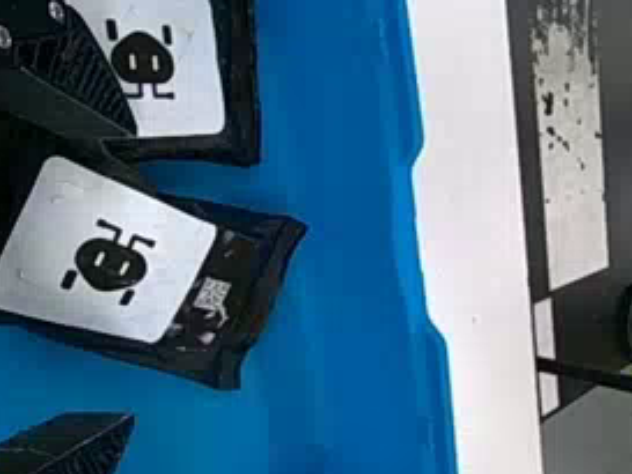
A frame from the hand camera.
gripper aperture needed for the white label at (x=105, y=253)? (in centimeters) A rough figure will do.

6 centimeters.

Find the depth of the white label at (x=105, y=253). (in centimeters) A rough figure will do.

18 centimeters.

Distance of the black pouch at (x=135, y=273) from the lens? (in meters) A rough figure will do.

0.19 meters.

